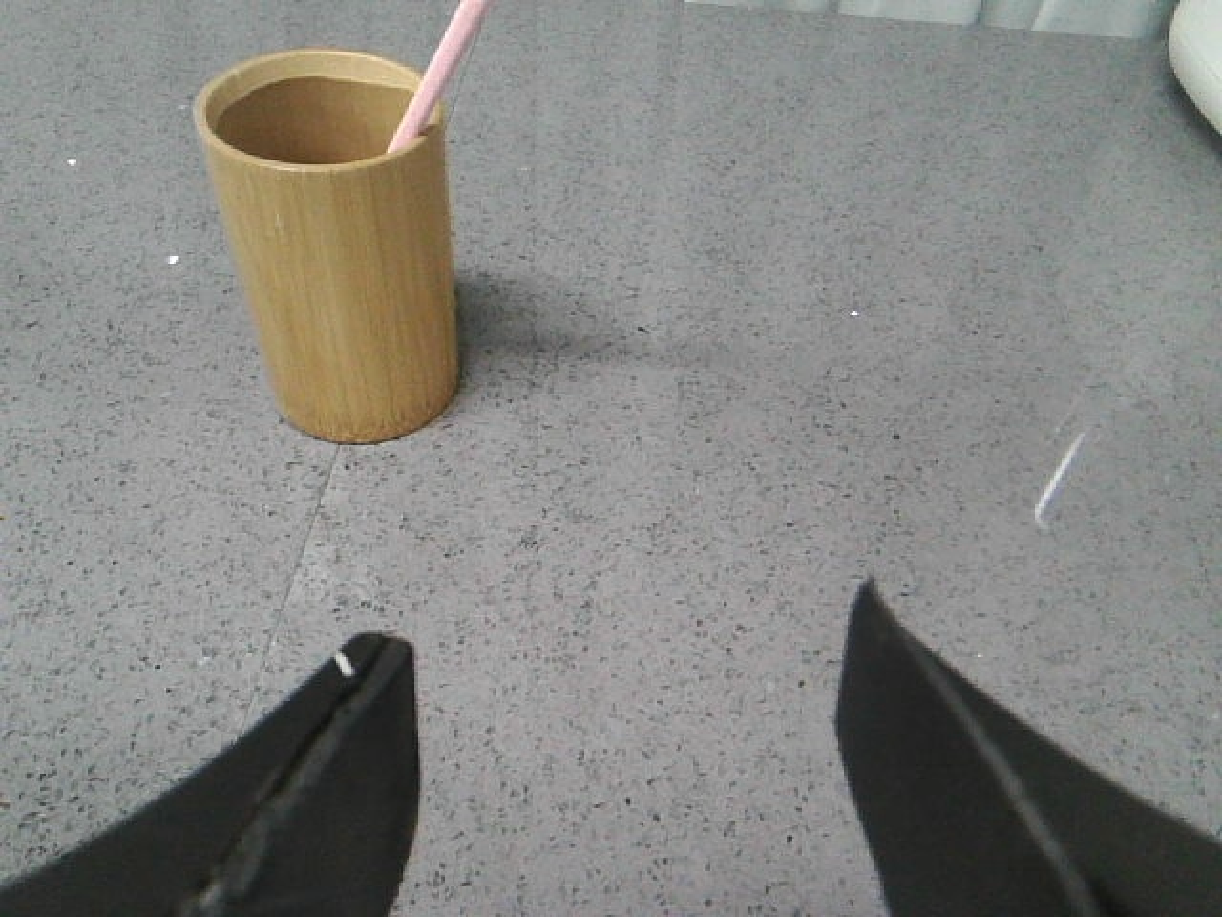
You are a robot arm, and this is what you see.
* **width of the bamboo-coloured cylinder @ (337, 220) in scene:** 7.7cm.
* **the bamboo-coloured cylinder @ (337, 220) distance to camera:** 31.0cm.
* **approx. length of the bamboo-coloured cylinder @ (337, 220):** 14.9cm.
